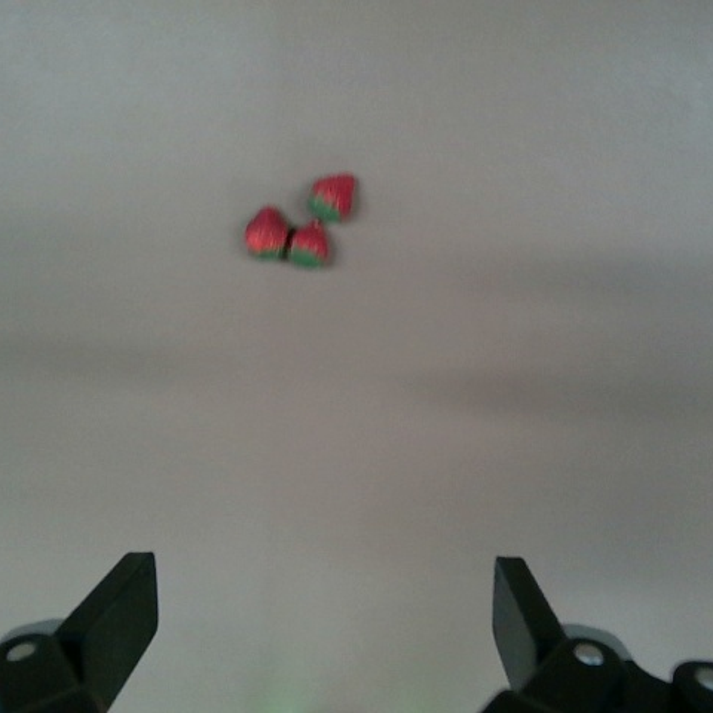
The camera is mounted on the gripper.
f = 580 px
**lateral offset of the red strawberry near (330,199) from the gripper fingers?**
I'd say 0.6 in left.

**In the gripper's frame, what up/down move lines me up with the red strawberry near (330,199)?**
Shift 5.7 in up.

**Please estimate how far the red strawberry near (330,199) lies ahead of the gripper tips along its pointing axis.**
It's 10.6 in.

